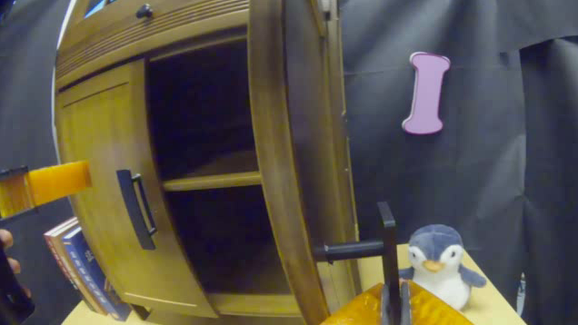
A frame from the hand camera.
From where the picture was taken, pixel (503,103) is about seventy-nine centimetres away.
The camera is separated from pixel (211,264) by sixty-seven centimetres.
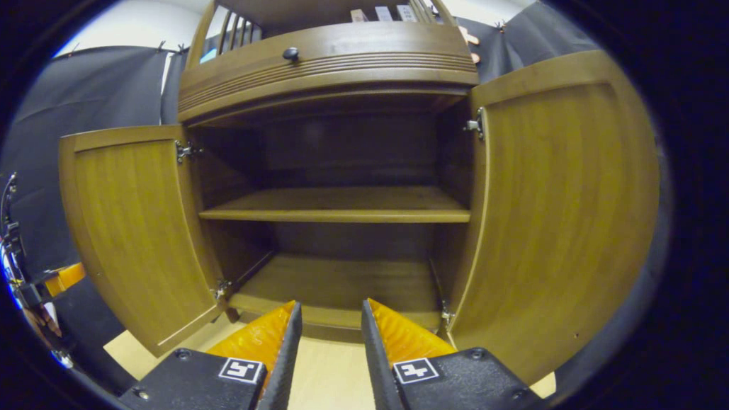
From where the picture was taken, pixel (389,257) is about seventy centimetres away.
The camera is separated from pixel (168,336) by twenty-seven centimetres.
